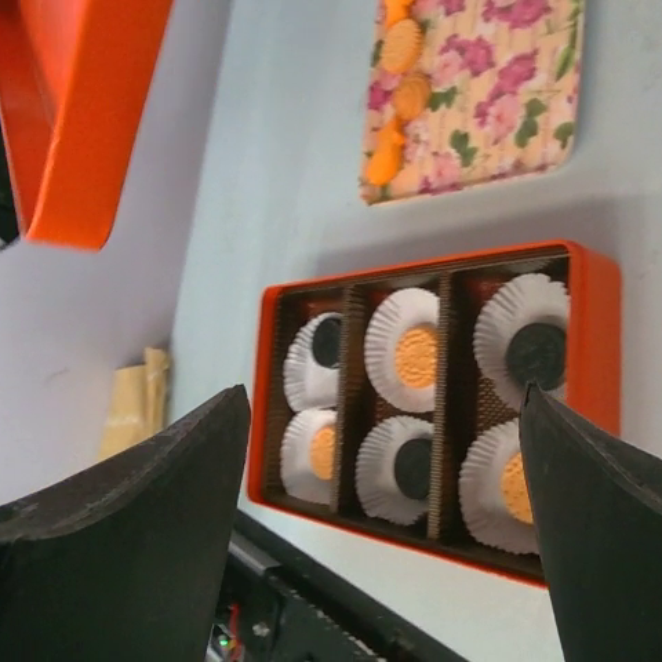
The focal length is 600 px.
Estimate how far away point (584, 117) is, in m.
0.408
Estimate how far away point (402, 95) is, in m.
0.523
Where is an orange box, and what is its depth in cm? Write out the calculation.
Position in the image: (464, 276)
Edge pixels: (426, 552), (446, 257)
Apparent size = √((446 − 426)² + (552 − 257)²) = 296 px
True size ≈ 20.0 cm
Depth = focal length × true size ÷ apparent size = 600 × 20.0 ÷ 296 = 40.5 cm
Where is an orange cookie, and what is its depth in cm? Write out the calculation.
Position in the image: (411, 95)
Edge pixels: (400, 118), (422, 73)
Apparent size = √((422 − 400)² + (118 − 73)²) = 50 px
True size ≈ 4.1 cm
Depth = focal length × true size ÷ apparent size = 600 × 4.1 ÷ 50 = 49.2 cm
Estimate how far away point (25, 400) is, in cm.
75.4
